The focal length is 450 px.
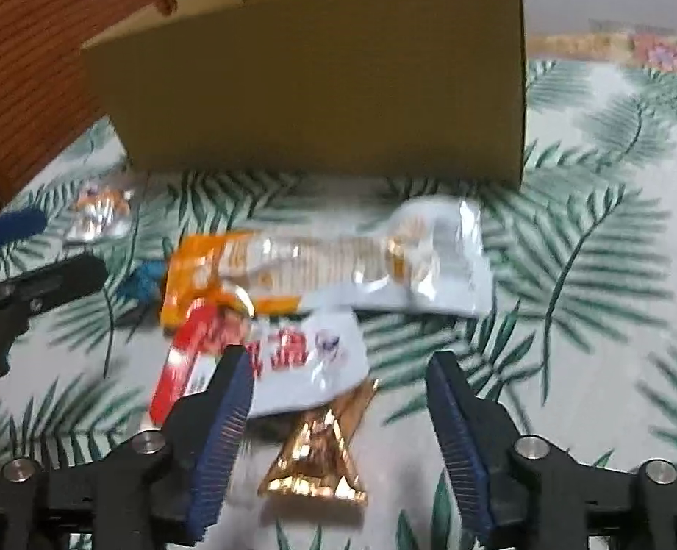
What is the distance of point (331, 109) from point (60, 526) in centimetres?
24.0

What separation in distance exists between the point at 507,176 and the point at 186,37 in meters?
0.210

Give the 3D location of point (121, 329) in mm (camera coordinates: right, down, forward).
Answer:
(-121, 32, 232)

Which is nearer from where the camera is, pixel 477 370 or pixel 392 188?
pixel 477 370

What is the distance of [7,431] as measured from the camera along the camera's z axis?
0.192 m

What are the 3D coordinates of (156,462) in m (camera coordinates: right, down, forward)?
(-0.033, 0.035, 0.074)

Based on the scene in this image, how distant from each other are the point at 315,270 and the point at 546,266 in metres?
0.112

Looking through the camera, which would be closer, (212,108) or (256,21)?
(256,21)

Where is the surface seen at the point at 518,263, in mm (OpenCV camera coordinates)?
(87, -5, 207)

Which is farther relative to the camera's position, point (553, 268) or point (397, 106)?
point (397, 106)

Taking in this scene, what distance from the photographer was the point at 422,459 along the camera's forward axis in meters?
0.154

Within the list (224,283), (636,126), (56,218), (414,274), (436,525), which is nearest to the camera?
(436,525)

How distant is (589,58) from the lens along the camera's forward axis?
91.6 cm

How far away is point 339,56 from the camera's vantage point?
22.0 centimetres

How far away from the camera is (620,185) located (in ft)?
0.751

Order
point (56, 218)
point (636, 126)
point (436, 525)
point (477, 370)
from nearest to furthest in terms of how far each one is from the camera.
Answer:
point (436, 525)
point (477, 370)
point (636, 126)
point (56, 218)

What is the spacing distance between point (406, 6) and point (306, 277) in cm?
14.0

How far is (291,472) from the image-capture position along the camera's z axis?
0.148 meters

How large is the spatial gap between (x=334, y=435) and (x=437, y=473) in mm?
40

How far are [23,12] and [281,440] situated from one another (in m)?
0.964

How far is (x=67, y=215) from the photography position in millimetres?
340

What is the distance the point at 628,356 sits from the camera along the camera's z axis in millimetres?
159

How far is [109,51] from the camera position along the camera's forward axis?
0.259 meters
